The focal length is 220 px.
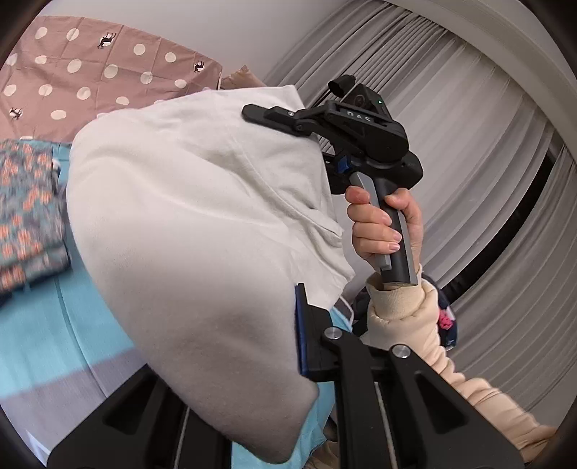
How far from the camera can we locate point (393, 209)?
0.20m

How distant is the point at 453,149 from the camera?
2.980ft

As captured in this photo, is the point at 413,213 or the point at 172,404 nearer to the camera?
the point at 172,404

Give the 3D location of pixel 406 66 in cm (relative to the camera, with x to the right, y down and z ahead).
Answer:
(74.6, -101.1, 90.9)

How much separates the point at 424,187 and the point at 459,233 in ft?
1.11

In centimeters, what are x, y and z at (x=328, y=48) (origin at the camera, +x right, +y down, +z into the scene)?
(30.6, -127.3, 112.0)

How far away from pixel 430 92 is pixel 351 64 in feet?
1.74

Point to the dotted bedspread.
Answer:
(83,68)

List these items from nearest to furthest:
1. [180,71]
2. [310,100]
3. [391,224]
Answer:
[391,224]
[180,71]
[310,100]

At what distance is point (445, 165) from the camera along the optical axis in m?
0.95

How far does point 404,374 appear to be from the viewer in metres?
0.06

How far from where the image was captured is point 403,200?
19.8cm

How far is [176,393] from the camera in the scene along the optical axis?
54mm

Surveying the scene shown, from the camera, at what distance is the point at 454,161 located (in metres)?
0.92

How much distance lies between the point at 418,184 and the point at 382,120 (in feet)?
3.64

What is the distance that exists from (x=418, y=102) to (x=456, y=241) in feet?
2.72

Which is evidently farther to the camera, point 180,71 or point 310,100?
point 310,100

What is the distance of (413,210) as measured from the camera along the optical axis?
20.7cm
